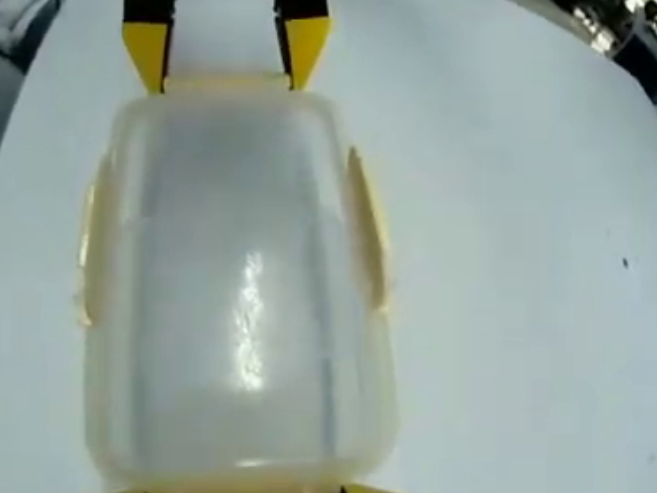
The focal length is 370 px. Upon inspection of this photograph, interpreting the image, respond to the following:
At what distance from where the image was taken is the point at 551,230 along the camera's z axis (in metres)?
0.296

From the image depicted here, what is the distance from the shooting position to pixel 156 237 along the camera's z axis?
180 millimetres

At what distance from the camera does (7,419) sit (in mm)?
146

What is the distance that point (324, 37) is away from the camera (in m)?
0.164

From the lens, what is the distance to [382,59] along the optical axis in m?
0.328

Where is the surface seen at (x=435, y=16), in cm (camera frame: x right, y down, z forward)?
(15.2, -29.5, 40.1)

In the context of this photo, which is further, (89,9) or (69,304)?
(89,9)

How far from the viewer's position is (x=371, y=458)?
0.604 ft

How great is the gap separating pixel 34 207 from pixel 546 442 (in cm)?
41.2

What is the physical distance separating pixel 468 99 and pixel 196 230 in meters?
0.293

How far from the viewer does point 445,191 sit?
0.276 metres

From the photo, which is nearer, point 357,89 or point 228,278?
point 228,278

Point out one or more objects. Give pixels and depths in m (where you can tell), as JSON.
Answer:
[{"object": "white table", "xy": [534, 232], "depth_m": 0.287}, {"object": "clear plastic container", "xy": [239, 294]}]

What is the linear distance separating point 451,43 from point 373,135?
0.216 meters

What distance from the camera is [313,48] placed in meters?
0.166

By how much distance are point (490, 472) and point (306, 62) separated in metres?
0.267

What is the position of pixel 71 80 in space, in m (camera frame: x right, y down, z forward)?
(-0.211, -0.161, 0.250)
